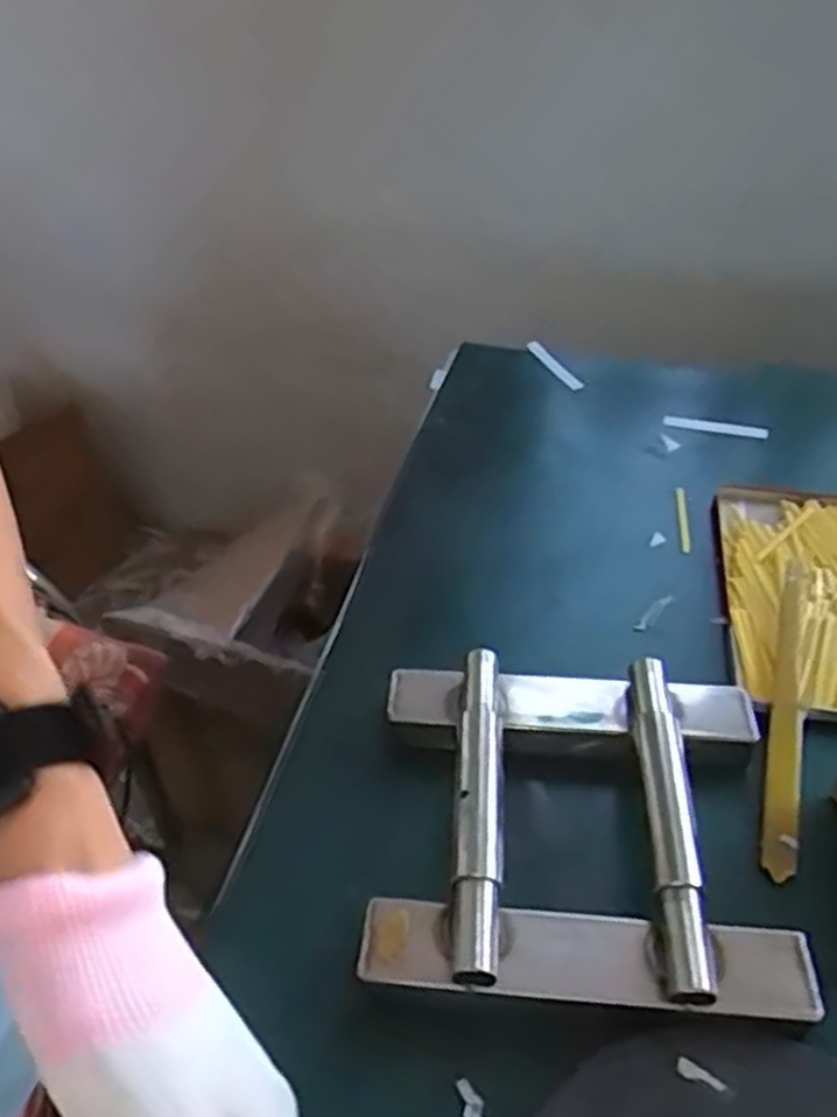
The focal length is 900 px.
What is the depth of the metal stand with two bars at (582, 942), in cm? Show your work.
Edges: (357, 962), (813, 962)
True size ~ 22.7 cm
Apparent size = 813 - 357 = 456 px
Distance from the camera = focal length * true size / apparent size = 900 * 22.7 / 456 = 44.8 cm
